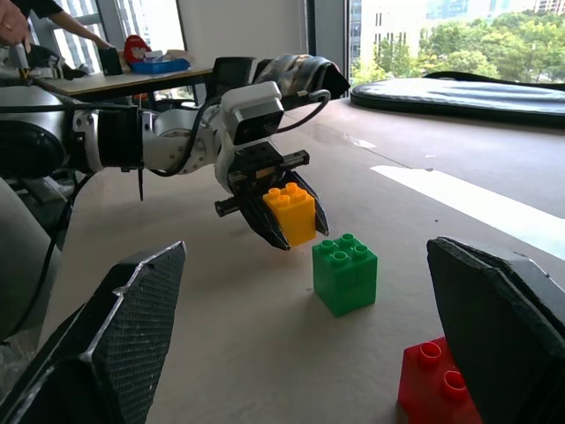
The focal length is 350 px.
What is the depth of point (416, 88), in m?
0.74
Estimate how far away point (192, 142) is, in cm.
36.1
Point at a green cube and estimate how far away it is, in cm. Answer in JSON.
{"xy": [344, 262], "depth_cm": 21.8}
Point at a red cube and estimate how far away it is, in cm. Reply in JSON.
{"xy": [434, 397], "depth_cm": 14.1}
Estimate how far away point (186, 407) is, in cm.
18.1
